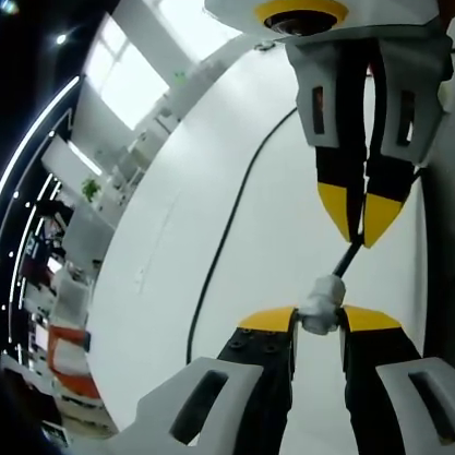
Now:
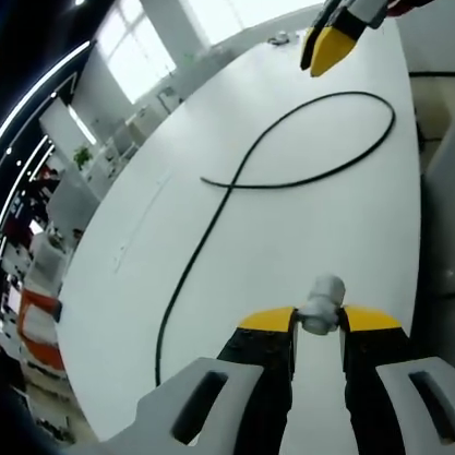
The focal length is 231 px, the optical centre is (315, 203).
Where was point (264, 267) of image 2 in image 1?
[282, 270]
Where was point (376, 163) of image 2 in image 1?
hidden
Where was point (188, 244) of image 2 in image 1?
[204, 258]
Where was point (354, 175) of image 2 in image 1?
hidden
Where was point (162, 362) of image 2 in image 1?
hidden
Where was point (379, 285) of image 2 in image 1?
[397, 272]
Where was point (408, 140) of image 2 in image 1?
hidden
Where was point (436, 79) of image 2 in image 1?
hidden
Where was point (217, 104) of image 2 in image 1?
[215, 117]
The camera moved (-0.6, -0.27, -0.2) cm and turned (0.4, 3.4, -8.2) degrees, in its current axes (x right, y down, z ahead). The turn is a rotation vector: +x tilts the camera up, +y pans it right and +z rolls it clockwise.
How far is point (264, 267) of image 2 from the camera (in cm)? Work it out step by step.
Match in image 1: (282, 270)
Lens distortion: small
Corrected for the turn = (282, 270) rotated by (-0.4, -3.4, 8.2) degrees = (258, 266)
Parallax in x = 258 - 264 = -6 px, too small to triangulate
Depth by eye ~ 26.1 cm
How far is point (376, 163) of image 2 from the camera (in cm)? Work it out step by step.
Match in image 1: hidden, so can't triangulate
Depth by eye ~ 30.8 cm
